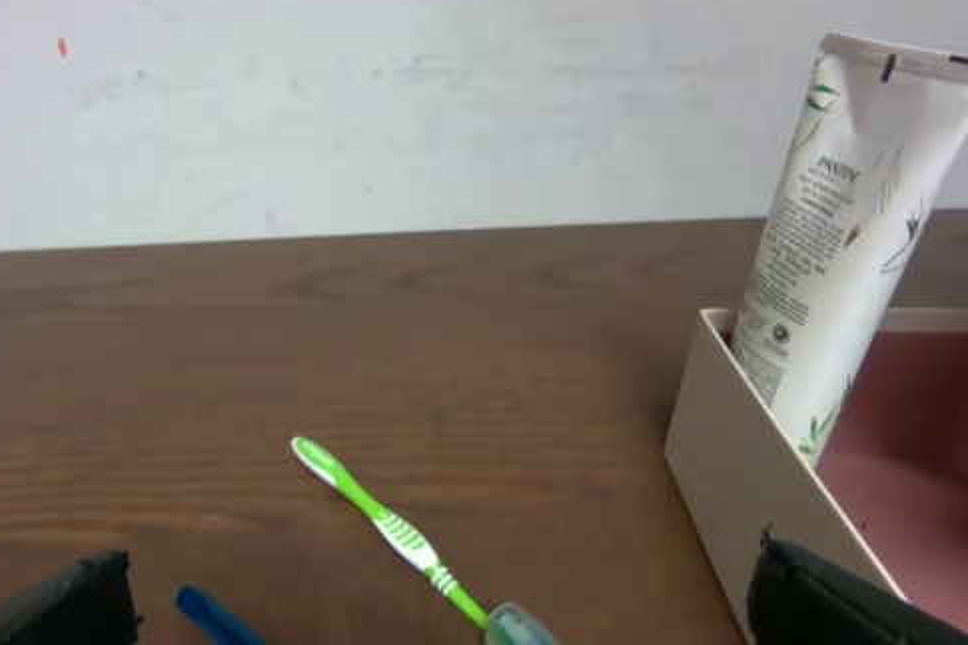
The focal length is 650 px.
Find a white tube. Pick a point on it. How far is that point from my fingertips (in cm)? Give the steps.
Where the fingertips would meet: at (423, 580), depth ≈ 9.5 cm
White tube: at (893, 100), depth ≈ 21.2 cm
Ahead = object depth - fingertip depth = 21.2 - 9.5 = 11.7 cm
Right of the fingertips ≈ 15.4 cm
Down from the fingertips ≈ -11.6 cm
Total distance = √(ahead² + right² + down²) = √(11.7² + 15.4² + (-11.6)²) = 22.6 cm
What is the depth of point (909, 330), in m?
0.307
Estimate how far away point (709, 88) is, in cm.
57.0
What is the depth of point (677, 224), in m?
0.631
